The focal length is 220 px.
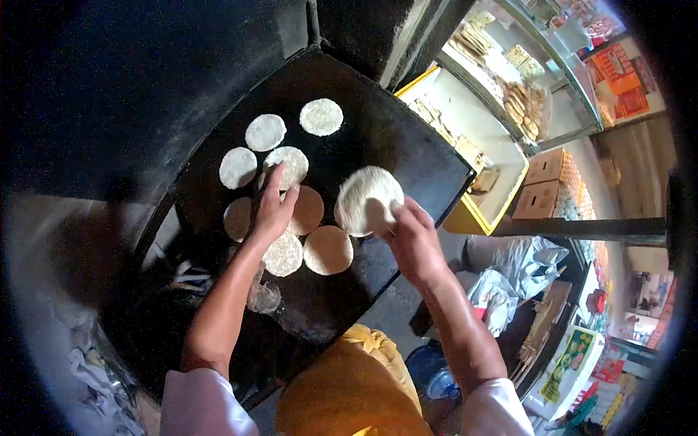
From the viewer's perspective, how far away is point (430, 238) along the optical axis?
0.287 m

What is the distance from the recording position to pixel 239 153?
18.98 inches

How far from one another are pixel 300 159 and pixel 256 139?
0.128 meters

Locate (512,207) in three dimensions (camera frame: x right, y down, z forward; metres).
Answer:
(1.082, -0.087, 1.126)

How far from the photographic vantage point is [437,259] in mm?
281

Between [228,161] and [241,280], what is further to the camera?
[228,161]

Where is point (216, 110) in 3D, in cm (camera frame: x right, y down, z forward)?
(-35.9, -31.4, 50.2)

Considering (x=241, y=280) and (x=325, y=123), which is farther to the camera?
(x=325, y=123)

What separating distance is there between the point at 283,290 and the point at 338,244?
165 mm

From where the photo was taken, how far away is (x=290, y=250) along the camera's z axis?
0.478m

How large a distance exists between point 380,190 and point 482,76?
0.784 m

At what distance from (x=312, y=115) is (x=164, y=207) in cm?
51.1

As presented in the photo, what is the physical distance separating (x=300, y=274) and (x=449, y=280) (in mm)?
318

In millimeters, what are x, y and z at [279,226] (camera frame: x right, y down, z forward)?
(-108, 8, 368)

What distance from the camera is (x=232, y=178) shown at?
0.483 meters

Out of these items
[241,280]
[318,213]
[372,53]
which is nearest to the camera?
[241,280]

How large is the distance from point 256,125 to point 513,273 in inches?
46.60

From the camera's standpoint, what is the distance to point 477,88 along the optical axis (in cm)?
64.5

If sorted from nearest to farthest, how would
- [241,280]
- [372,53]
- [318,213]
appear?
[241,280] < [318,213] < [372,53]

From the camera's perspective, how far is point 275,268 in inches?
18.69

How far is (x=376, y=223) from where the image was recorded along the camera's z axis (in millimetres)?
492

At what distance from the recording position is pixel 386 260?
1.577 feet
